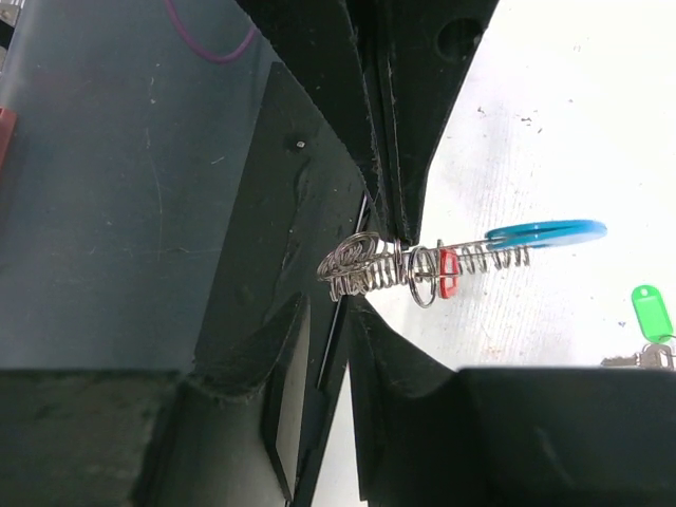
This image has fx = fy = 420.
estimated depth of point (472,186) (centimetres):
39.4
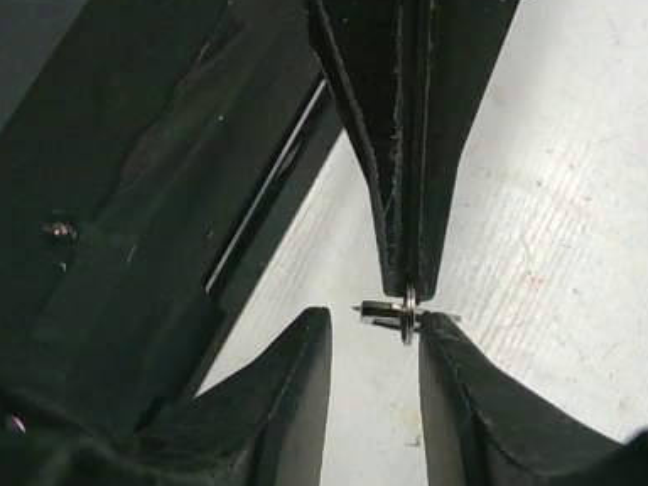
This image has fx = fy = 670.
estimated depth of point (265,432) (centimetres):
8.1
